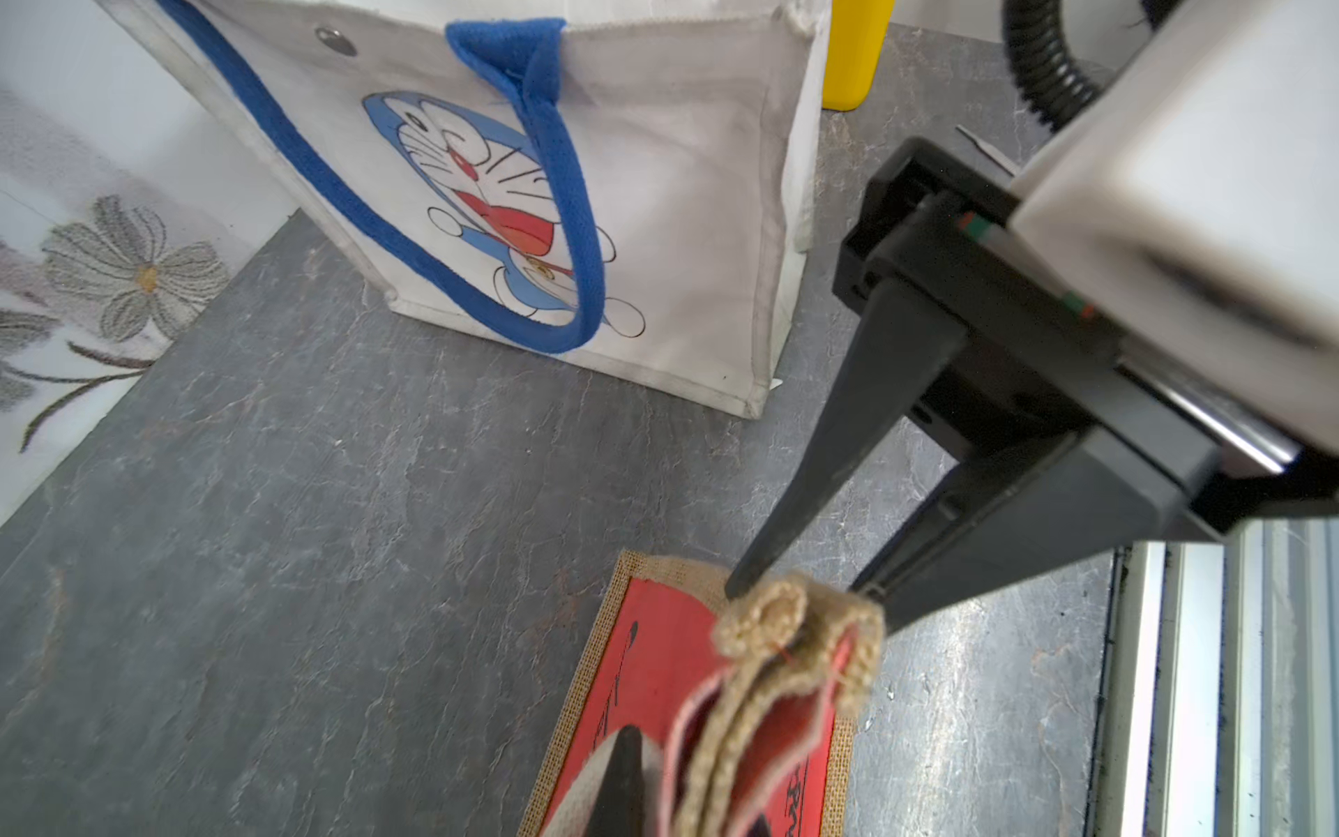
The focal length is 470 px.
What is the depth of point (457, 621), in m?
0.290
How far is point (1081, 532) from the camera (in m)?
0.085
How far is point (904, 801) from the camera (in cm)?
24.7
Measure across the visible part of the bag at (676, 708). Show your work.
True size ≈ 15.7 cm
Endpoints: (568, 693), (853, 733)
Size in pixels = √((853 − 568)² + (733 − 693)²) = 288 px
